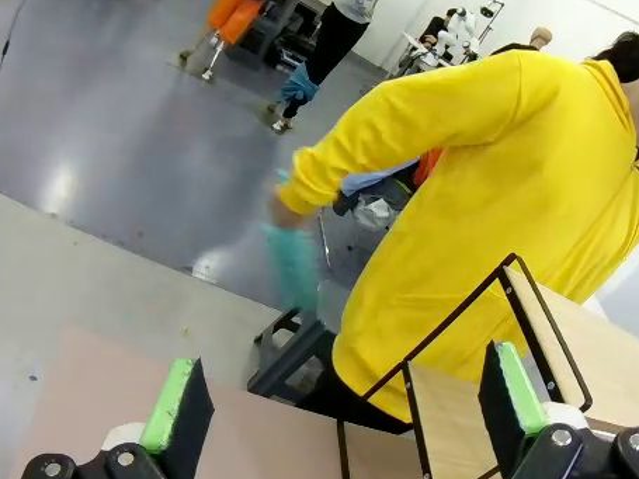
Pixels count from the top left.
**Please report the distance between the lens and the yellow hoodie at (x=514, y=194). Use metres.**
0.63

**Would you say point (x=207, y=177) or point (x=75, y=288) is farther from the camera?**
point (x=207, y=177)

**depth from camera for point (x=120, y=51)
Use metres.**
3.07

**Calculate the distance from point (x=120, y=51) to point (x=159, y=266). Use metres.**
1.88

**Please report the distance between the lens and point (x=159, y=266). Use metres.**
1.97

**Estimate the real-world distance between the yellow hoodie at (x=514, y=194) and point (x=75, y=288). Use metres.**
1.53

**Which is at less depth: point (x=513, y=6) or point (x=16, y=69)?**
point (x=16, y=69)

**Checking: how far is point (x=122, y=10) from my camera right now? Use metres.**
3.56

